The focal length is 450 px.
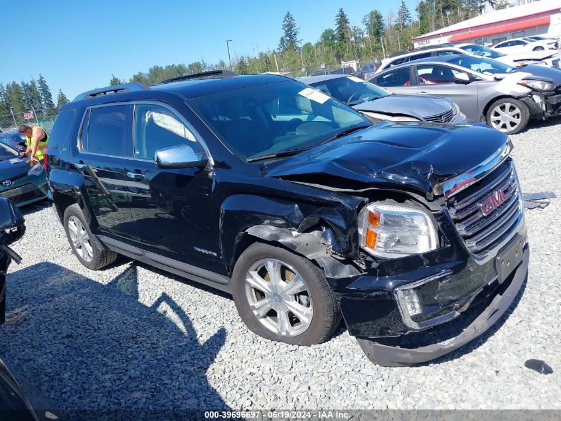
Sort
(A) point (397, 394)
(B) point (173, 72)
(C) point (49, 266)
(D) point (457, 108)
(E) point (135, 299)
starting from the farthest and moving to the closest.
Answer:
(B) point (173, 72) > (D) point (457, 108) > (C) point (49, 266) > (E) point (135, 299) > (A) point (397, 394)

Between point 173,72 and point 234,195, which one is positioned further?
point 173,72

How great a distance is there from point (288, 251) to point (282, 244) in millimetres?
66

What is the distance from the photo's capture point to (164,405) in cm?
298

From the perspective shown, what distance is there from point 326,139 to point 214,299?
1.85 m

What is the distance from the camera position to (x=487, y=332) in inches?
124

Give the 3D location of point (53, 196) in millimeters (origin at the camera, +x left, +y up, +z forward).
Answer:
(2839, 174, 5664)

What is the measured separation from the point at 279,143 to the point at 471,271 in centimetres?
170

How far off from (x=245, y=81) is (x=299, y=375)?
2660mm

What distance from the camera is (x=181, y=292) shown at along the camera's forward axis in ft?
15.0

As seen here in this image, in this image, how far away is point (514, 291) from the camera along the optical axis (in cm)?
299

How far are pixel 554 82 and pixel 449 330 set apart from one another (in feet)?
23.3

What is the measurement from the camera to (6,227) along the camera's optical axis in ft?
9.05

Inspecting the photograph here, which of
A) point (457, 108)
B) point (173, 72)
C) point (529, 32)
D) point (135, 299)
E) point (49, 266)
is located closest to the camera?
point (135, 299)

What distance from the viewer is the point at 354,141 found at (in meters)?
3.27

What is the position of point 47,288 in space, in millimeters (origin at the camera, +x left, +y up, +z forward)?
(2735, -920, 5316)

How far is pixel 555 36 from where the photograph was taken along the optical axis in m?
37.0

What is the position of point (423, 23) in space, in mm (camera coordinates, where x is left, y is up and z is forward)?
(-23805, 30968, 75188)

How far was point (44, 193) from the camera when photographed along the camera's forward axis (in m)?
10.2

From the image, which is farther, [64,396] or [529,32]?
[529,32]

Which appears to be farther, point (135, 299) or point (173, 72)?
point (173, 72)

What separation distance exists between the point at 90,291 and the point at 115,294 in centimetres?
38

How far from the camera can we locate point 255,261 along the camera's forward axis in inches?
127
